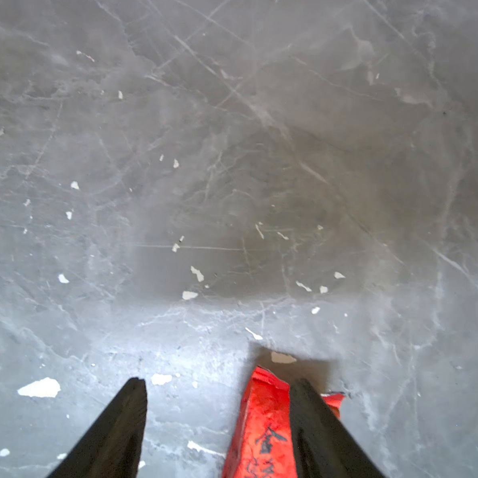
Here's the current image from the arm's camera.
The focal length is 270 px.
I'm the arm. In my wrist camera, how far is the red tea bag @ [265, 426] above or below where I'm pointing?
Down: 2.8 inches
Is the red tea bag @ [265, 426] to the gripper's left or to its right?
Right
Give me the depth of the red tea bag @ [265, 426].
About 6.1 inches
